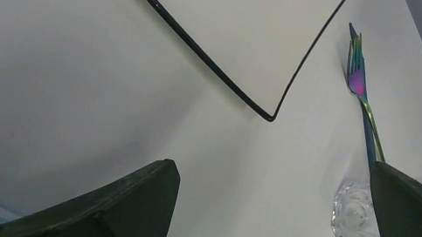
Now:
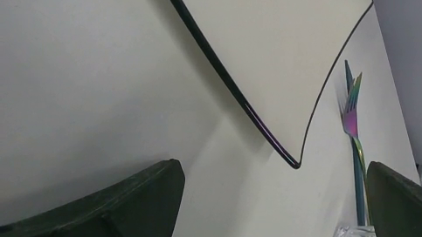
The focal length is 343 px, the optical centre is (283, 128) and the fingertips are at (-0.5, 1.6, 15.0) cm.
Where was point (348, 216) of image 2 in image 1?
[356, 171]
